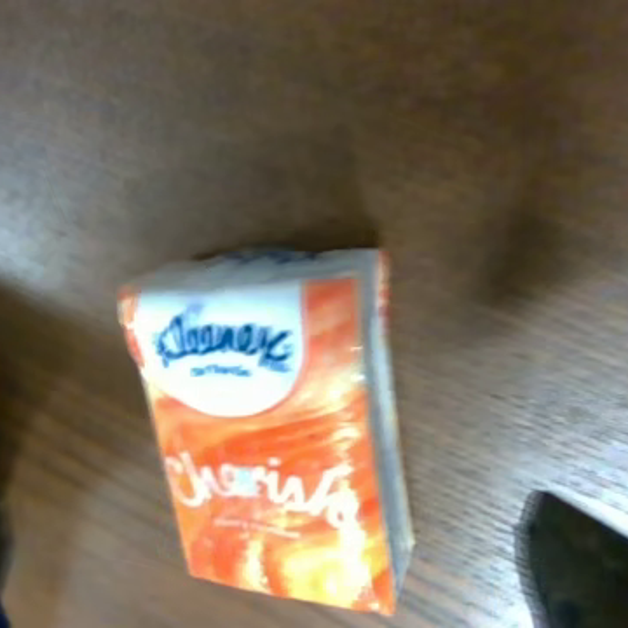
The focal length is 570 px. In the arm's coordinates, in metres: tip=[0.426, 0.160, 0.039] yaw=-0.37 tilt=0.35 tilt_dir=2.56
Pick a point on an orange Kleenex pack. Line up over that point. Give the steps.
Orange Kleenex pack: pixel (276, 428)
Spot straight below the gripper: (287, 469)
Error right in the picture ≈ -0.002 m
Error up in the picture ≈ 0.009 m
Picture right, in the arm's axes = (cos(yaw), sin(yaw)) = (cos(-0.37), sin(-0.37)) = (0.932, -0.362)
Picture up, in the arm's axes = (-sin(yaw), cos(yaw)) = (0.362, 0.932)
Move = error right * picture right + error up * picture up = -0.002 * (0.932, -0.362) + 0.009 * (0.362, 0.932) = (0.001, 0.009) m
Goal = tip + move = (0.426, 0.160) + (0.001, 0.009) = (0.427, 0.169) m
Length of the move = sqrt(0.001^2 + 0.009^2) = 0.009 m
Already lined up (within 0.02 m)? 0.009 < 0.02, so yes
